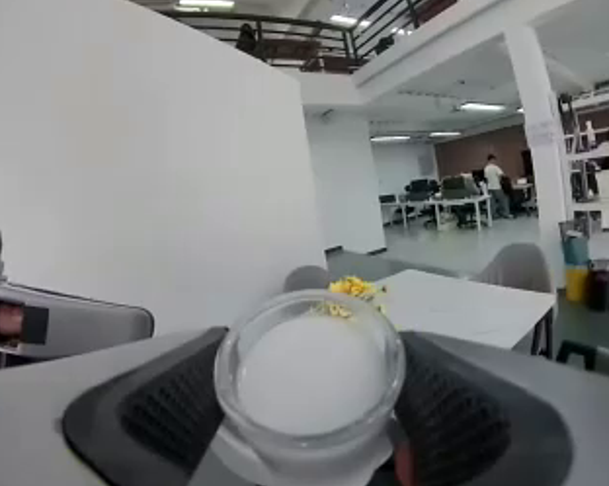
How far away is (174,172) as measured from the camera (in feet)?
5.018

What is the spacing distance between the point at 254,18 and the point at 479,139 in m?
5.291

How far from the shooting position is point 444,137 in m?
6.095

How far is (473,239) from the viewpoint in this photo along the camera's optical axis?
4883mm

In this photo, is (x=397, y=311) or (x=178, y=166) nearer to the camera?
(x=397, y=311)

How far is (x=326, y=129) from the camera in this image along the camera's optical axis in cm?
513.8

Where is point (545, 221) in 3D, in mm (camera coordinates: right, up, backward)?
(2039, 111, -2098)

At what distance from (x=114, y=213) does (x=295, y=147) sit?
3.983 feet

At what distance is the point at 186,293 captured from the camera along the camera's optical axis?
1.574 meters

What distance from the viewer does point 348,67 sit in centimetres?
402.9

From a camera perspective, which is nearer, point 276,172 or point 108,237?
point 108,237

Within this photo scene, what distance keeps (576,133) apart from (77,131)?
12.289 feet

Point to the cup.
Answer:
(309, 395)

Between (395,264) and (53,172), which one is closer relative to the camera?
(53,172)

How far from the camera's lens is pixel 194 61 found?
1574mm

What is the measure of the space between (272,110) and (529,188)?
6429 millimetres

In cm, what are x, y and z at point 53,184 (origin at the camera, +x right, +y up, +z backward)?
(-125.1, 24.4, -119.3)

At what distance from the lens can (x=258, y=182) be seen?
1.805 metres
